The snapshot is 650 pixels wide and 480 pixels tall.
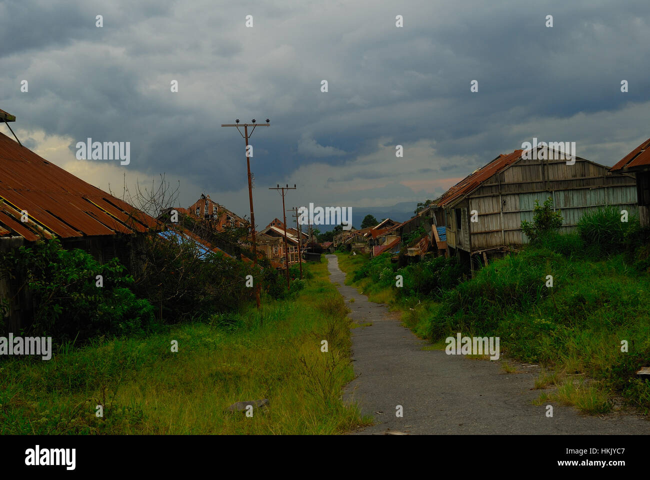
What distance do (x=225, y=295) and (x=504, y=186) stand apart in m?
12.3

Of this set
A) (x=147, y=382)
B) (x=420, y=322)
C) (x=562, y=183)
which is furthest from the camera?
(x=562, y=183)

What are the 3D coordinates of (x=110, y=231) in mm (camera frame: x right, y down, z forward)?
(-5878, -226, 13930)

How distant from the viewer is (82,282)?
11.0 metres

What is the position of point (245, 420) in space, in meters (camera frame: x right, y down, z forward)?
(-1.09, 2.47, 6.95)

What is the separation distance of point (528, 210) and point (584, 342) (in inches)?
512

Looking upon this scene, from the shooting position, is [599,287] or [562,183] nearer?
[599,287]

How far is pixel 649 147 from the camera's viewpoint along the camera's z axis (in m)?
14.1

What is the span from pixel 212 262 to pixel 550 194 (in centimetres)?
1417

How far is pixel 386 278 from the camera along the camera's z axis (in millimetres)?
36219

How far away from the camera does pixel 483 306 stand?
13672 mm

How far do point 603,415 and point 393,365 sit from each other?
5.50 meters

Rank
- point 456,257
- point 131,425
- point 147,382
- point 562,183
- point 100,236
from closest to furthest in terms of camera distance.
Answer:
point 131,425
point 147,382
point 100,236
point 562,183
point 456,257

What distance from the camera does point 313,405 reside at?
7219mm

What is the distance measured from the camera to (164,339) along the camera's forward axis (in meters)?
12.5

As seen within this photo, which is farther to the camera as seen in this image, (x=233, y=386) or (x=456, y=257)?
(x=456, y=257)

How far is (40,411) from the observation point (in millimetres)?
6770

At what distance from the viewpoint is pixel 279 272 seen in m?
37.2

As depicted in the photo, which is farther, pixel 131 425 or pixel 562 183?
pixel 562 183

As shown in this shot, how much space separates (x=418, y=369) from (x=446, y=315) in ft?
14.5

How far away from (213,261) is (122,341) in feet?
23.8

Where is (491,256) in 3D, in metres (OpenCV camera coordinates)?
(7.04, 0.71, 21.44)

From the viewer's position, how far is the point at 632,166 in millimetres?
13391
